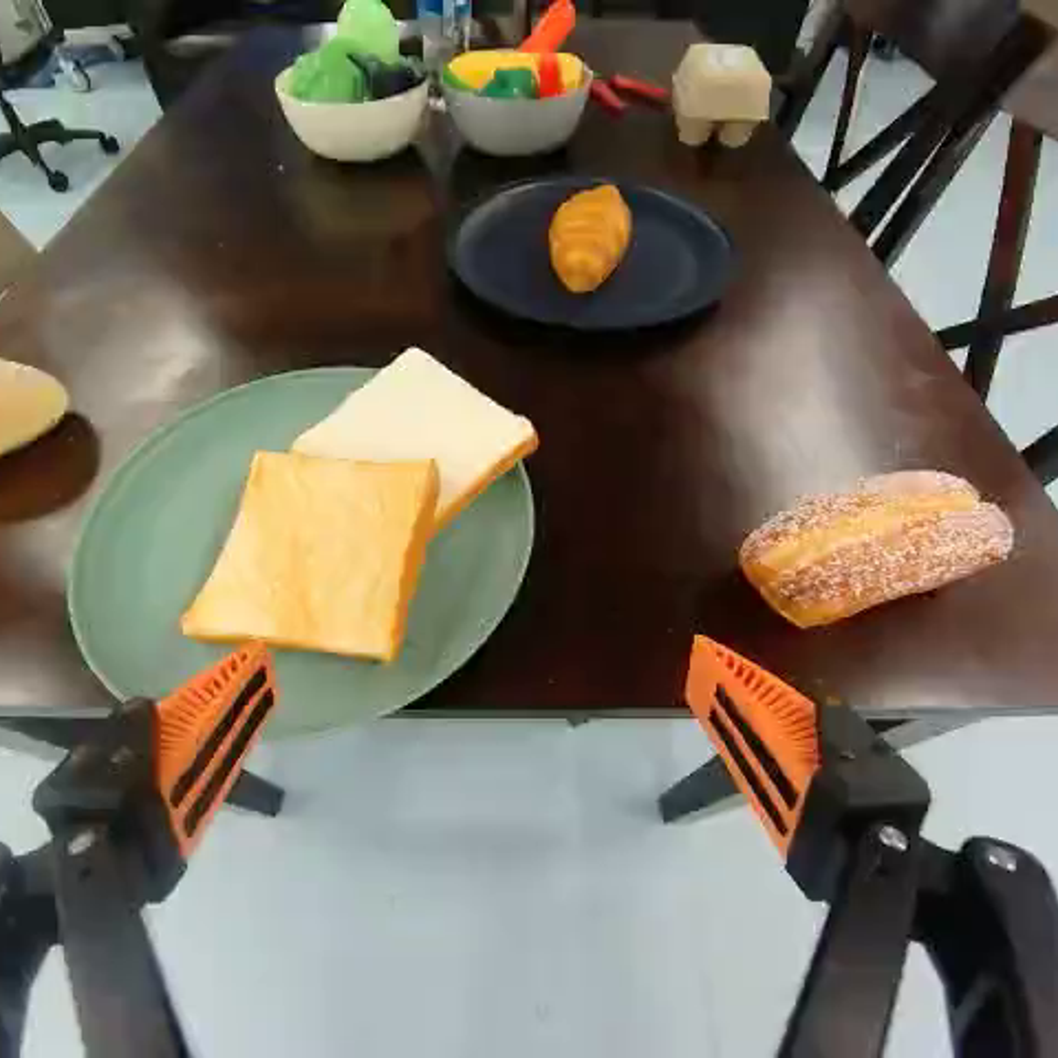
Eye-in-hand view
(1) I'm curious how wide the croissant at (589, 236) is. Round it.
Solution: 7 cm.
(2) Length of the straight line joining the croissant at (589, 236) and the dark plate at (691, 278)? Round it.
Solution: 10 cm.
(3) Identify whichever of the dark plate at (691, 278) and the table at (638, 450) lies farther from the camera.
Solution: The dark plate.
